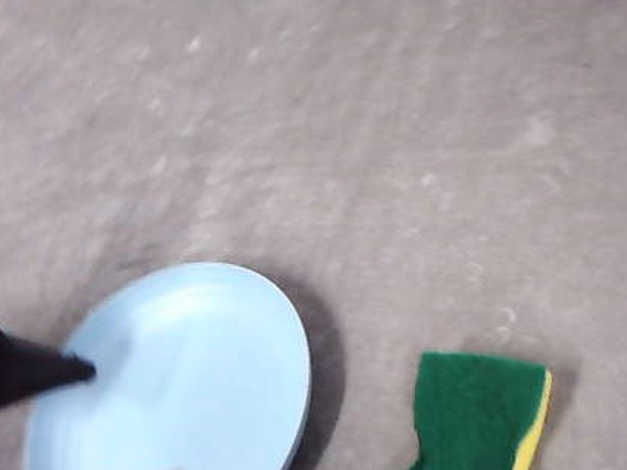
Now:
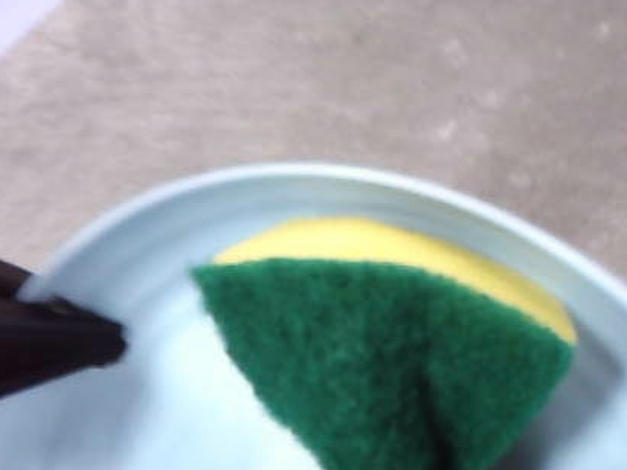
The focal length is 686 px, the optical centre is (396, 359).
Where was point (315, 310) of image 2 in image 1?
moved
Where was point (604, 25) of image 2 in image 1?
[254, 50]
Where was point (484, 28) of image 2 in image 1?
[174, 82]
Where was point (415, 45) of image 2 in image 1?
[130, 111]
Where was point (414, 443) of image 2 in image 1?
moved
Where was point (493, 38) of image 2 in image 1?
[181, 87]
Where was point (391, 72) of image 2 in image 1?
[116, 137]
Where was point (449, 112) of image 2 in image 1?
[159, 150]
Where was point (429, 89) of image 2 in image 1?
[143, 139]
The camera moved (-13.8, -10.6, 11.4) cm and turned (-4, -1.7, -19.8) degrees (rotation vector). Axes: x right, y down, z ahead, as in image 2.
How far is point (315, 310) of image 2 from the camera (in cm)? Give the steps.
Same point in image 1: it moved, so can't triangulate
Estimated depth ~ 10.4 cm
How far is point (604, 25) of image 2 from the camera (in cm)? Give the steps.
Same point in image 1: (254, 50)
Lens distortion: small
Corrected for the turn = (254, 50) rotated by (4, 1.7, 19.8) degrees = (395, -35)
Shift in x = 395 - 604 = -209 px
Pixels from centre = 395 - 396 = -1 px
Depth = (focal length * move right - pixels from centre * move ahead) / shift = (686 * (-13.8) - (-1) * 11.4) / (-209) = (-9466.8 - (-11.4)) / (-209) = -9455.4 / (-209) = 45.2 cm
